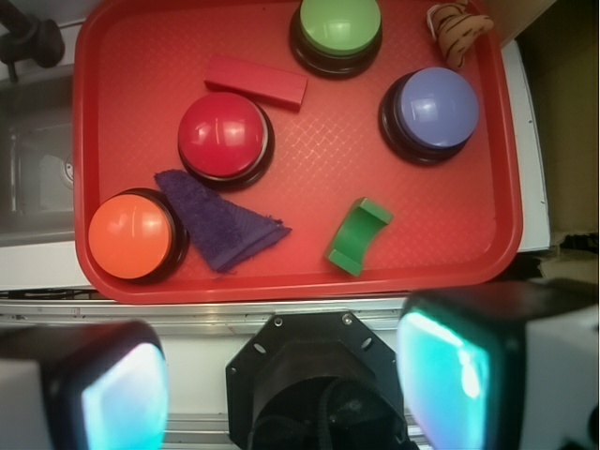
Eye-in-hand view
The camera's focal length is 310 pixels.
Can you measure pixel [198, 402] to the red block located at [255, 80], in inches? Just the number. 11.6
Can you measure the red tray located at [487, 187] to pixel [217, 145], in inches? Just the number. 10.1
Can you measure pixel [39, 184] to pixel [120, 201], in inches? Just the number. 4.3
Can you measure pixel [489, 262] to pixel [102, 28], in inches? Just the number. 17.0
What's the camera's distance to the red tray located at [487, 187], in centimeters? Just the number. 29.0
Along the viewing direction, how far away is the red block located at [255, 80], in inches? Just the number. 10.7
